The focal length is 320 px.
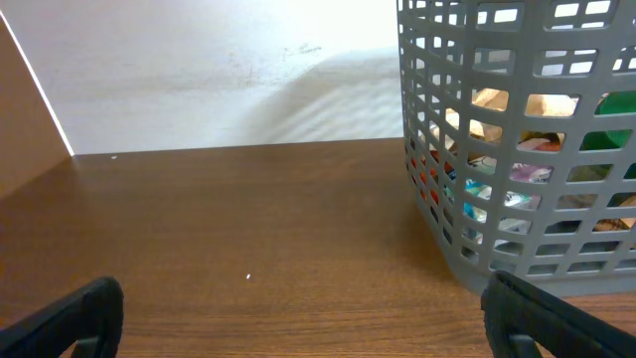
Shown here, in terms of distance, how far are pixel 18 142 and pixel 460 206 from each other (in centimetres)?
71.7

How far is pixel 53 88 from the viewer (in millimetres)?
606

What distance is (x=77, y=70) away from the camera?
23.09 inches

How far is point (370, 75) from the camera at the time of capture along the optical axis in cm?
56.5

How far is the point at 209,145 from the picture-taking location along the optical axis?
650mm

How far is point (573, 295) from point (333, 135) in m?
0.438

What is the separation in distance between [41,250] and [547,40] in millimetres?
552

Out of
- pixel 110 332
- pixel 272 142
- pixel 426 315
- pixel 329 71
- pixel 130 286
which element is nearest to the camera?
pixel 110 332

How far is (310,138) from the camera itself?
2.072ft

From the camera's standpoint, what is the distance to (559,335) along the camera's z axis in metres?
0.066

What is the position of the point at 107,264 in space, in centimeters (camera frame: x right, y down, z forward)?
(-24.7, 9.8, 37.4)

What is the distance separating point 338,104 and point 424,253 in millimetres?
337

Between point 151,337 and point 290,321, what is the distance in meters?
0.124

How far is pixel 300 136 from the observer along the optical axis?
2.067 feet

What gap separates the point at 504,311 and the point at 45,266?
0.481 m

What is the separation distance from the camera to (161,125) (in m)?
0.632

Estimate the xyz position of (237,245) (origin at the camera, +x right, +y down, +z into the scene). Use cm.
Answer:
(-9.8, 7.8, 38.5)

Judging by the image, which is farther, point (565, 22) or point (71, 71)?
point (71, 71)

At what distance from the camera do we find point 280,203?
45.4 cm

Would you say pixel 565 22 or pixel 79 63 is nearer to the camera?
pixel 565 22

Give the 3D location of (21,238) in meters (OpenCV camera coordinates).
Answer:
(-0.401, 0.078, 0.431)

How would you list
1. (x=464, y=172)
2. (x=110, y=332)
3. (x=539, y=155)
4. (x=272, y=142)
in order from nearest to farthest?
(x=110, y=332)
(x=539, y=155)
(x=464, y=172)
(x=272, y=142)

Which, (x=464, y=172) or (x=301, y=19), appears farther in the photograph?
(x=301, y=19)
